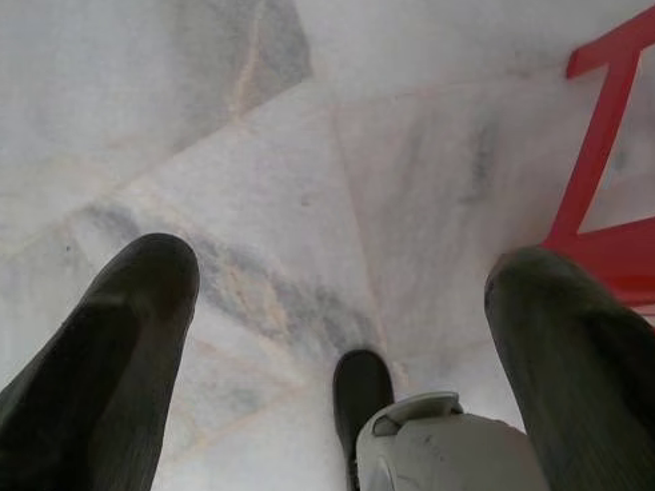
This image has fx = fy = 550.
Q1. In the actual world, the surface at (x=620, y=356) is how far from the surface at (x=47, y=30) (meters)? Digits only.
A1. 0.75

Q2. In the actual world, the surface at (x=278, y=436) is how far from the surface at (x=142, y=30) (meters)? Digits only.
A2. 0.51

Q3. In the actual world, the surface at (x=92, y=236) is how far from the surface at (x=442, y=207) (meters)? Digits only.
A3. 0.42

